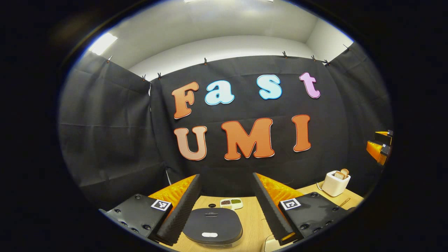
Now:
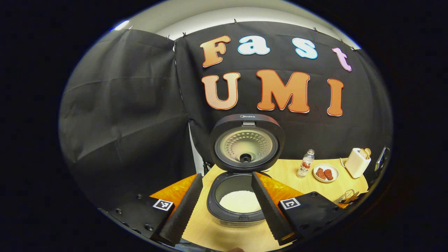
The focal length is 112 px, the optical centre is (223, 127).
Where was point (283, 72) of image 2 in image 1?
[246, 121]
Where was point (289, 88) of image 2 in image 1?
[253, 136]
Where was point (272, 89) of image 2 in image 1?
[236, 140]
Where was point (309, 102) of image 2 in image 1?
[274, 146]
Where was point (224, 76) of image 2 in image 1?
[193, 129]
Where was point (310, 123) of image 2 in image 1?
[277, 163]
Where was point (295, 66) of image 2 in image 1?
[259, 111]
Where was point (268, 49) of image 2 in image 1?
[232, 97]
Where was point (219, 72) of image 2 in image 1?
[189, 125]
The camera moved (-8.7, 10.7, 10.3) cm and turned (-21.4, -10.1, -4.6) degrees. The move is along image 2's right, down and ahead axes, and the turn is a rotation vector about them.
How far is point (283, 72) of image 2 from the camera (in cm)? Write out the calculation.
In image 1: (246, 121)
Lens distortion: too large to triangulate
Depth by eye ≈ 57.9 cm
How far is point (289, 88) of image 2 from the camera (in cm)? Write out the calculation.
In image 1: (253, 136)
Lens distortion: too large to triangulate
Depth by eye ≈ 59.5 cm
